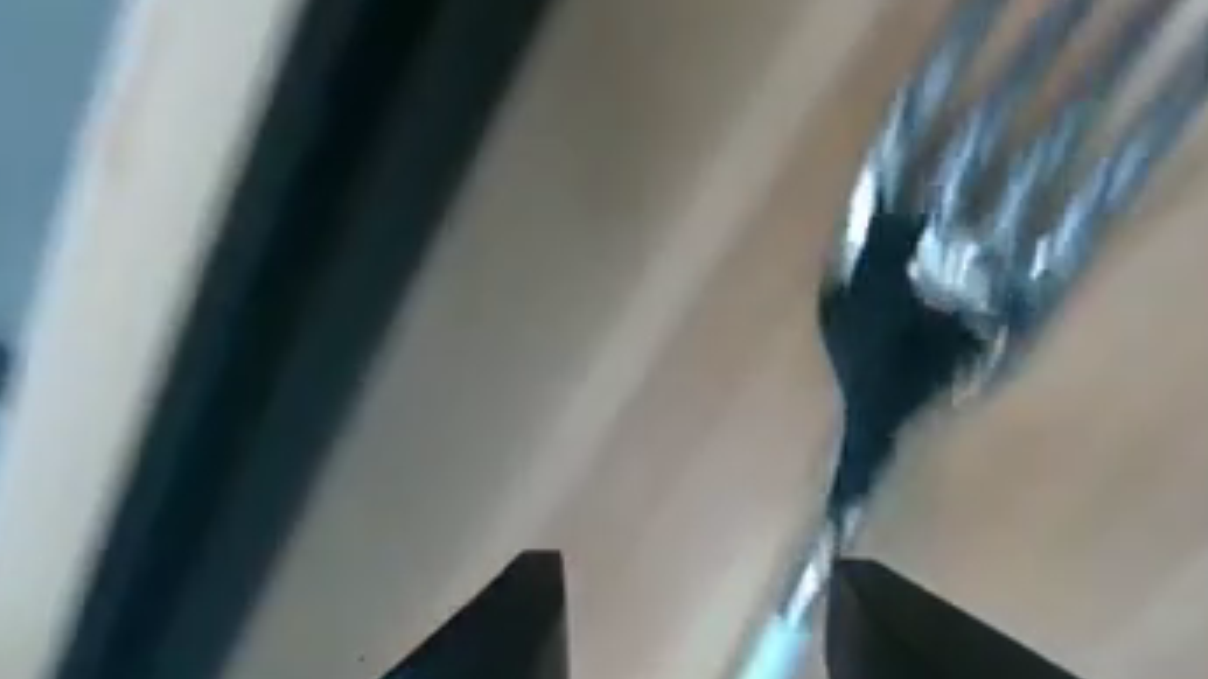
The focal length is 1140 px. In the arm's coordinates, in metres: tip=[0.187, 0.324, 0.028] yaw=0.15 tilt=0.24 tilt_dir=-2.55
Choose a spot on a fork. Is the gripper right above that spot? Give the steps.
Fork: at (922, 292)
Spot straight below the gripper: (739, 444)
Offset right in the picture: about 0.019 m
Offset up in the picture: about 0.021 m
Picture right, in the arm's axes = (cos(yaw), sin(yaw)) = (cos(0.15), sin(0.15)) = (0.989, 0.149)
Picture up, in the arm's axes = (-sin(yaw), cos(yaw)) = (-0.149, 0.989)
Move = offset right * picture right + offset up * picture up = 0.019 * (0.989, 0.149) + 0.021 * (-0.149, 0.989) = (0.016, 0.024) m
New position = tip + move = (0.187, 0.324) + (0.016, 0.024) = (0.203, 0.348) m
Length of the move = sqrt(0.016^2 + 0.024^2) = 0.029 m
Lined up (within 0.02 m)? 0.029 >= 0.02, so no
